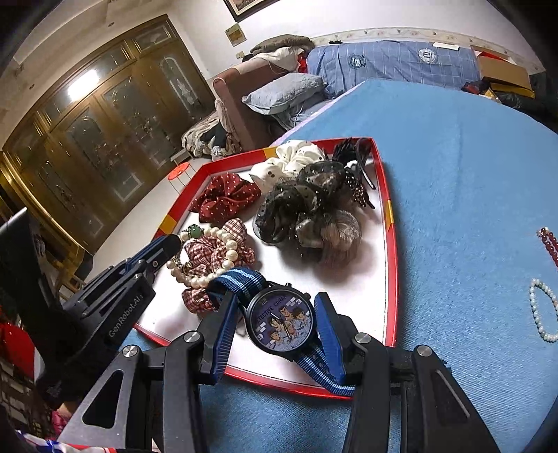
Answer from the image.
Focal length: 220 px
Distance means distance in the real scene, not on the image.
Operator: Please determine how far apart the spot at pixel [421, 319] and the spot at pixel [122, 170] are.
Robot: 339 centimeters.
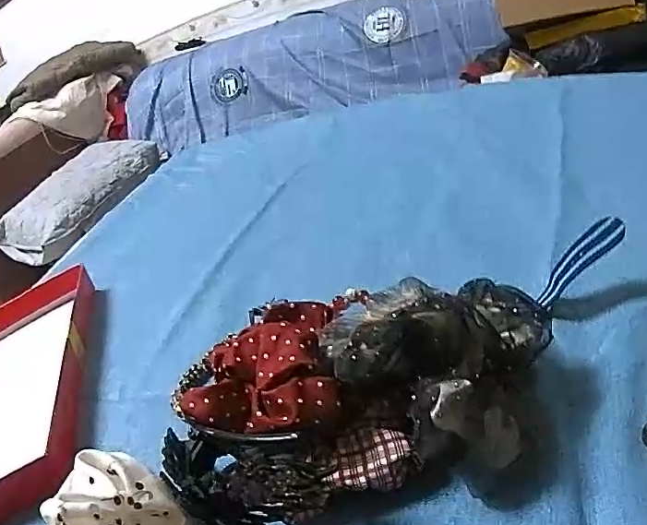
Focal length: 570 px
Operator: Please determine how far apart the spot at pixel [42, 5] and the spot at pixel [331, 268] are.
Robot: 257 centimeters.
